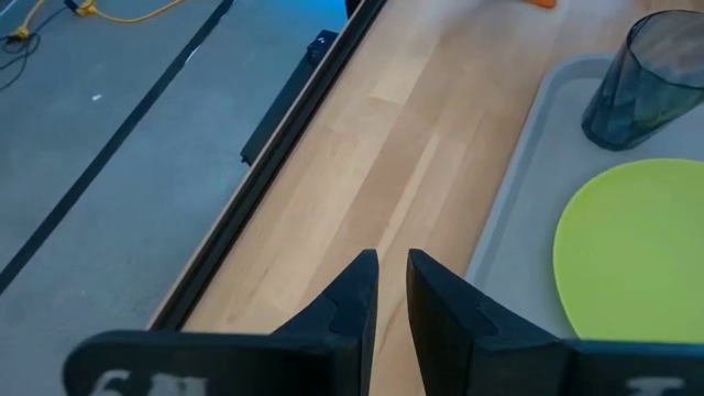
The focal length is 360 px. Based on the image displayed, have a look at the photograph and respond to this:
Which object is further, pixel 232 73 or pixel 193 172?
pixel 232 73

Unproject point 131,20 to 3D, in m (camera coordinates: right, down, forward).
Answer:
(-1.204, -0.975, 1.895)

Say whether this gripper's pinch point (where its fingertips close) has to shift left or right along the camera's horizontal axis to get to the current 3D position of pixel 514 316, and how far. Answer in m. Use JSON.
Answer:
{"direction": "right", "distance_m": 0.019}

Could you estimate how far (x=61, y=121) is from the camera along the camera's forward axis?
166.3 centimetres

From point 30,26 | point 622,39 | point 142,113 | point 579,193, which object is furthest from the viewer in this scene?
point 30,26

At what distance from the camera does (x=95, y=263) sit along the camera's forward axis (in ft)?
4.413

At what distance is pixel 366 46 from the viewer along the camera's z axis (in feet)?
1.618

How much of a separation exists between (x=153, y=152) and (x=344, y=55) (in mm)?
1347

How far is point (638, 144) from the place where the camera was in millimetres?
379

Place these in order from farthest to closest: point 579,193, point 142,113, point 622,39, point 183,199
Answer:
point 142,113 > point 183,199 > point 622,39 > point 579,193

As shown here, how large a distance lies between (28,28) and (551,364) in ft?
9.325

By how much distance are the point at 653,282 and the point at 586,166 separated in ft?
0.425

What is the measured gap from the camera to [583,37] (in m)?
0.459

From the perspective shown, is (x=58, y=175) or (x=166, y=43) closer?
(x=58, y=175)

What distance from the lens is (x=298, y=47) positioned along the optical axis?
168.1cm

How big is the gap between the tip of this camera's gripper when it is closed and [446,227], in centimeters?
28.4

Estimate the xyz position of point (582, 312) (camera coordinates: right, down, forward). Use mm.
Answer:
(203, 100, 316)

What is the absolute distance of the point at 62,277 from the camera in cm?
133.6

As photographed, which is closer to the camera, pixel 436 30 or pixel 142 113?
pixel 436 30

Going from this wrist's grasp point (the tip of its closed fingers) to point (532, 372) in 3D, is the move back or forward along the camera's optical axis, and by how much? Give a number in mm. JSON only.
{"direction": "back", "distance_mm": 68}

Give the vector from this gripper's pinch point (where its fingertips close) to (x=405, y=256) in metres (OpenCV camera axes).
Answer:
(0.042, 0.039, 0.262)

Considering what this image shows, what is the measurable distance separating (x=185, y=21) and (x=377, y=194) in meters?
1.946

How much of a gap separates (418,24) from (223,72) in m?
1.412

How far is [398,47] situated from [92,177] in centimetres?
156.6

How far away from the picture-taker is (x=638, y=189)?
0.355 metres

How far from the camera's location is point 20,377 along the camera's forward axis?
1.203 m

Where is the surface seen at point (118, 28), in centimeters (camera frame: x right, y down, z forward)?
(-127.0, -93.0, 188.6)
